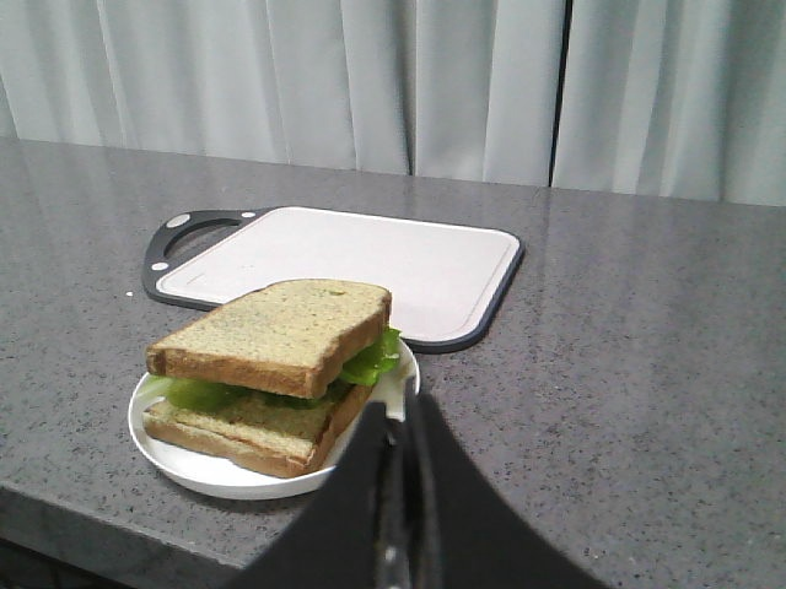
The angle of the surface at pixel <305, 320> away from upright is 81 deg.
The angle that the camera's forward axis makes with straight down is 62 deg.
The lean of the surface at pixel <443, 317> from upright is 88 deg.
